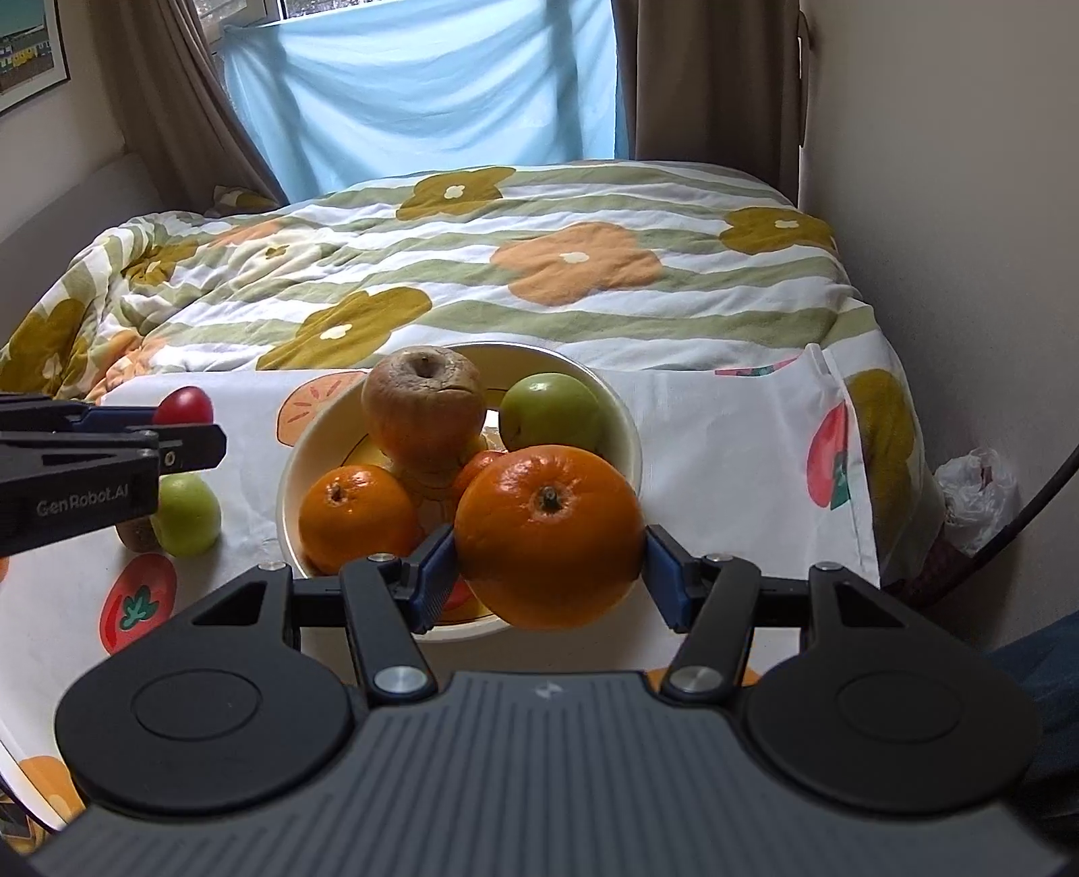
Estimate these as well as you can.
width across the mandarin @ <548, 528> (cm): 4.9
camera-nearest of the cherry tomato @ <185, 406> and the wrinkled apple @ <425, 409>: cherry tomato
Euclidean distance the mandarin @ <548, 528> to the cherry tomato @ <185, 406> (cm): 16.4
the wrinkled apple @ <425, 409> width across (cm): 6.4
